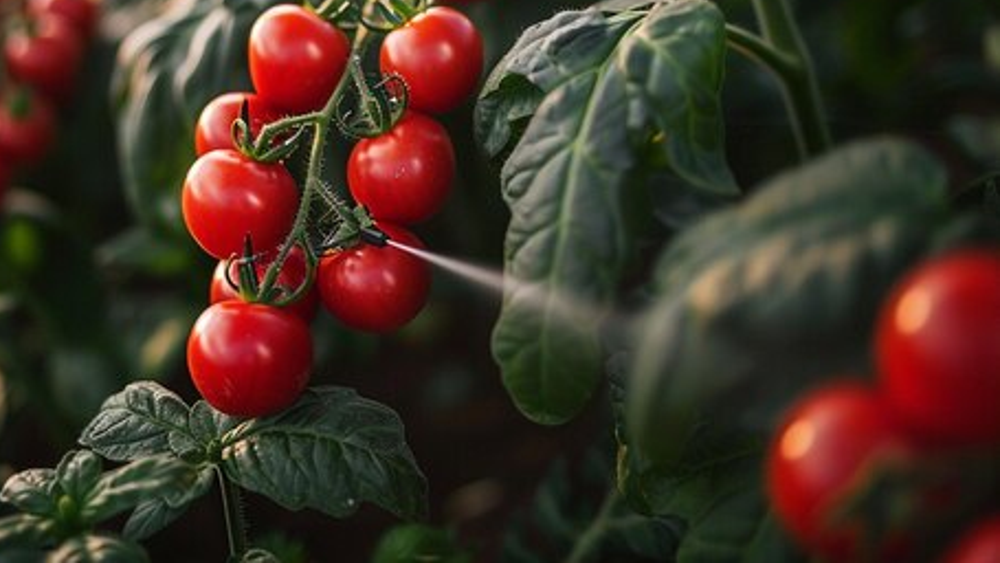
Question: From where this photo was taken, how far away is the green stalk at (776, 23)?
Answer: 45.7 cm

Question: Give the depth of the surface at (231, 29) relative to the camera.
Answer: 48.7 cm

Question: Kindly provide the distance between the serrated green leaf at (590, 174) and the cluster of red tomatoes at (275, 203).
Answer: 7.7 cm

